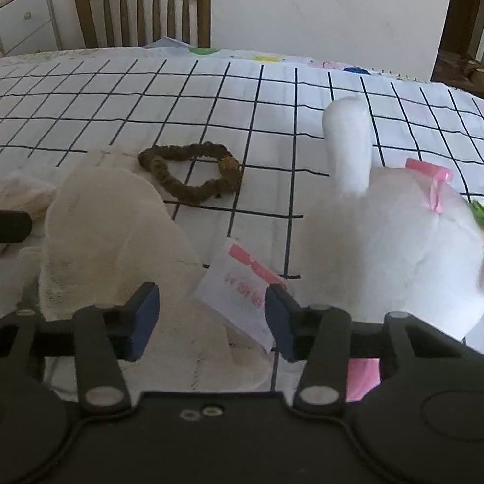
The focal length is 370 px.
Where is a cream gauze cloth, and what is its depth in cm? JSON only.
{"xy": [111, 234], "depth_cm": 18.1}
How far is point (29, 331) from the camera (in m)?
0.075
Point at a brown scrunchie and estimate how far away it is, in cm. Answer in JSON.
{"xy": [154, 158], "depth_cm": 26.1}
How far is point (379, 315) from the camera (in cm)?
13.4
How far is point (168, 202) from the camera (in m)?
0.252
